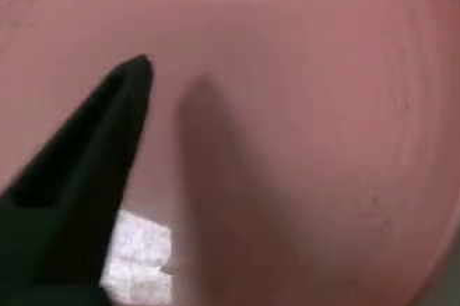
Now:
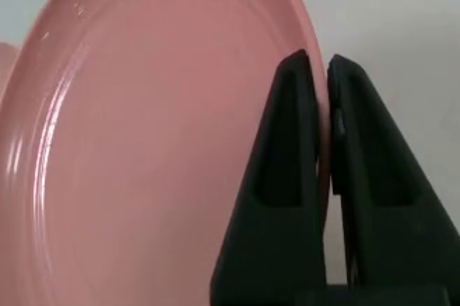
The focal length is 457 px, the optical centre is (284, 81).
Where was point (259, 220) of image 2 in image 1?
on the gripper
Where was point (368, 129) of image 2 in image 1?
on the gripper
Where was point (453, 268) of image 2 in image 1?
on the gripper
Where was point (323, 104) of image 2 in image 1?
on the gripper
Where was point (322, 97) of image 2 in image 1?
on the gripper
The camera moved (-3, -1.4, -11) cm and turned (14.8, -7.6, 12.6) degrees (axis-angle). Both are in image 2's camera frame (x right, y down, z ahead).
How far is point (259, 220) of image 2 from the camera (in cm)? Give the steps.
Match in image 1: it moves with the camera, so can't triangulate
Depth ≈ 7.4 cm
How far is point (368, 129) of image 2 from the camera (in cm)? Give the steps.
Match in image 1: it moves with the camera, so can't triangulate
Depth ≈ 9.4 cm
